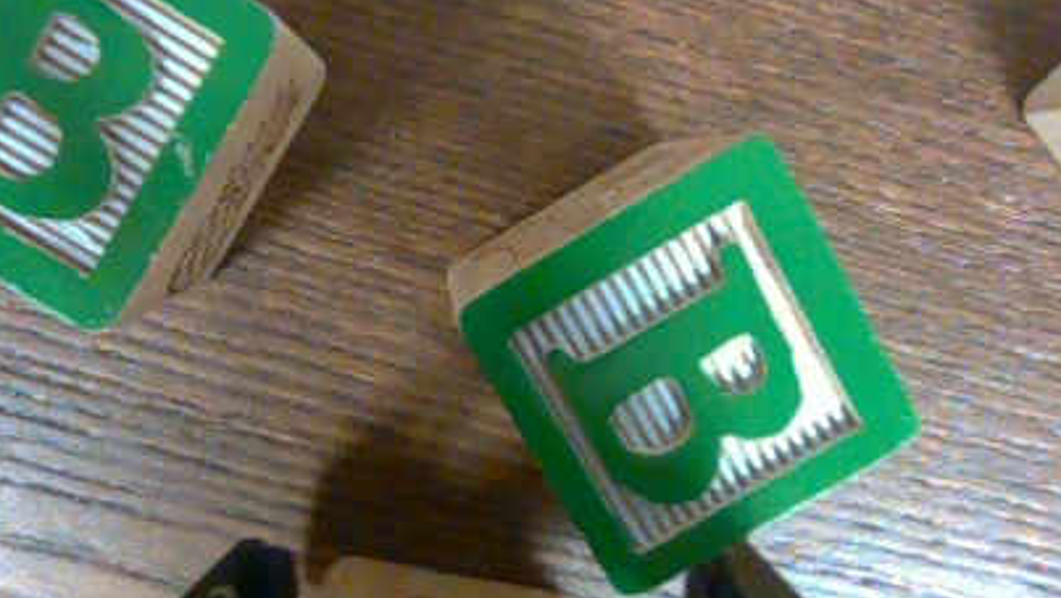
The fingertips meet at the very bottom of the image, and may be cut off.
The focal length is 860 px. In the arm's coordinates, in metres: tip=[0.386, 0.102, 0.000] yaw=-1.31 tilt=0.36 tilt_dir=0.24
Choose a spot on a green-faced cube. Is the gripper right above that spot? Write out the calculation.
Green-faced cube: at (64, 90)
Going straight down, the gripper lands at: (450, 583)
Offset right in the image ≈ -0.031 m
Offset up in the image ≈ 0.051 m
Image right, in the arm's axes = (cos(yaw), sin(yaw)) = (cos(-1.31), sin(-1.31)) = (0.258, -0.966)
Image up, in the arm's axes = (-sin(yaw), cos(yaw)) = (0.966, 0.258)
Move = offset right · image right + offset up · image up = -0.031 · (0.258, -0.966) + 0.051 · (0.966, 0.258) = (0.041, 0.043) m
New position = tip + move = (0.386, 0.102) + (0.041, 0.043) = (0.427, 0.145) m
Distance to move = √(0.041² + 0.043²) = 0.059 m
Lined up (within 0.02 m)? 0.059 ≥ 0.02, so no
